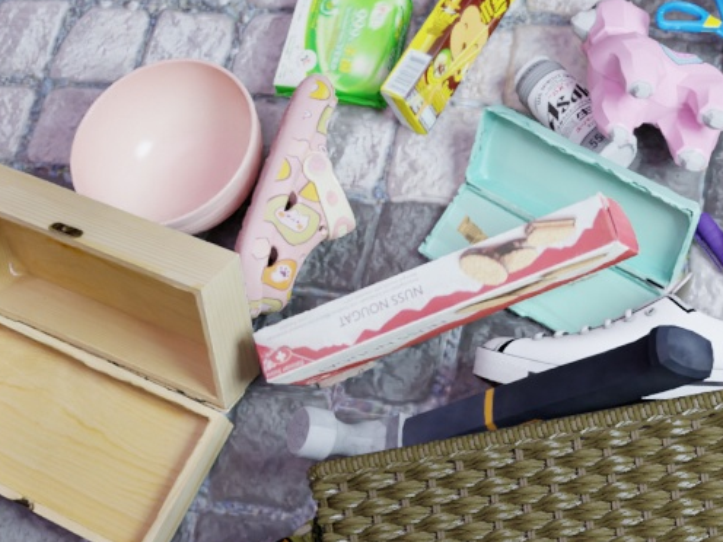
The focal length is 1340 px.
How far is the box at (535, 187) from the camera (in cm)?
99.2
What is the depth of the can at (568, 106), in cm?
102.4
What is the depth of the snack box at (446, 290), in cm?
94.3
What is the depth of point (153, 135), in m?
1.023
